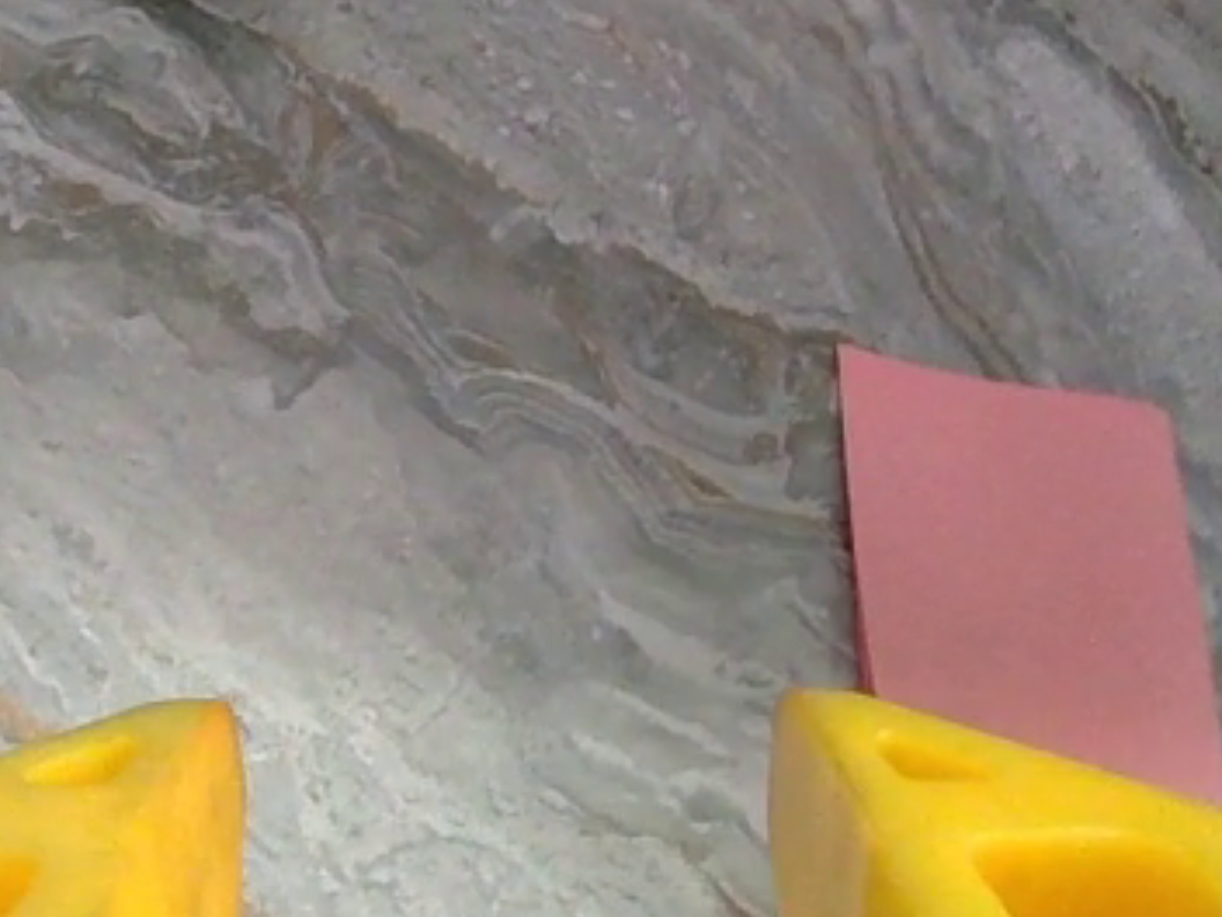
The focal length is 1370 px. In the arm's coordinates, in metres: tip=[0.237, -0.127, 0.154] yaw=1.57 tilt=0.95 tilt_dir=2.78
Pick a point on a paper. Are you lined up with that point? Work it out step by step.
Paper: at (1032, 613)
Where the gripper would land if it went straight down: (94, 824)
Gap right in the picture: about 0.199 m
Gap up in the picture: about 0.046 m
Picture right, in the arm's axes = (cos(yaw), sin(yaw)) = (cos(1.57), sin(1.57)) = (0.001, 1.000)
Picture up, in the arm's axes = (-sin(yaw), cos(yaw)) = (-1.000, 0.001)
Move = gap right * picture right + gap up * picture up = 0.199 * (0.001, 1.000) + 0.046 * (-1.000, 0.001) = (-0.046, 0.199) m
Goal = tip + move = (0.237, -0.127) + (-0.046, 0.199) = (0.191, 0.072) m
Distance to move = sqrt((-0.046)^2 + 0.199^2) = 0.204 m
Lined up (within 0.02 m)? 0.204 >= 0.02, so no
